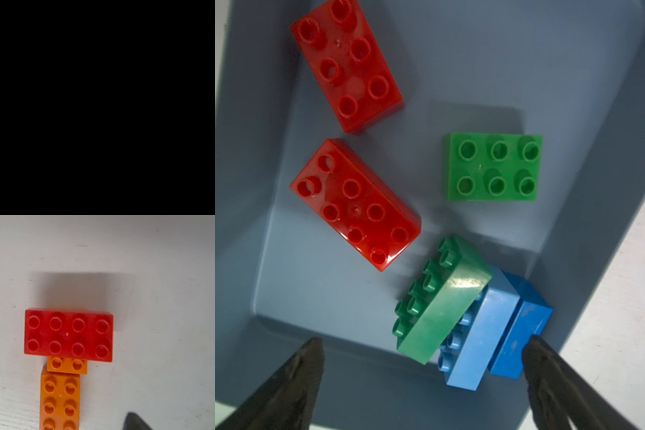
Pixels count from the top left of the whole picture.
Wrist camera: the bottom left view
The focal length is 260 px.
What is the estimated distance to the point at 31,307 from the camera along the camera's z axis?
0.22 m

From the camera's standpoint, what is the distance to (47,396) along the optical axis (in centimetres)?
21.5

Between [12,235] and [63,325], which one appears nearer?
[63,325]

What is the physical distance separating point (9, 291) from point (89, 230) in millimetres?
88

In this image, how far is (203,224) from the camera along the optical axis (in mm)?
240

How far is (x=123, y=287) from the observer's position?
0.23 meters

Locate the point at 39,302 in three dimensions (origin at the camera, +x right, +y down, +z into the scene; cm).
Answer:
(-5.9, -1.5, 22.4)

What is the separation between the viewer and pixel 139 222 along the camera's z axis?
0.23 m

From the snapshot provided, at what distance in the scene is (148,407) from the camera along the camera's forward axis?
0.25m

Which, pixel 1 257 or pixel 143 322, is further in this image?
pixel 143 322

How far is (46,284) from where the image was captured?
8.79 inches

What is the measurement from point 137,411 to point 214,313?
0.10 metres

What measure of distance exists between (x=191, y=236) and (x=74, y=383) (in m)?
0.15

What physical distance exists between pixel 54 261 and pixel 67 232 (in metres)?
0.03

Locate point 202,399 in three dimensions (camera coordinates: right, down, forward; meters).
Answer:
(0.068, 0.055, 0.254)

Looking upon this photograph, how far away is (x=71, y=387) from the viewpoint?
0.22m

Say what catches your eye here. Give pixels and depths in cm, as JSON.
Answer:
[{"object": "red brick", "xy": [67, 335], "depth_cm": 19.2}]
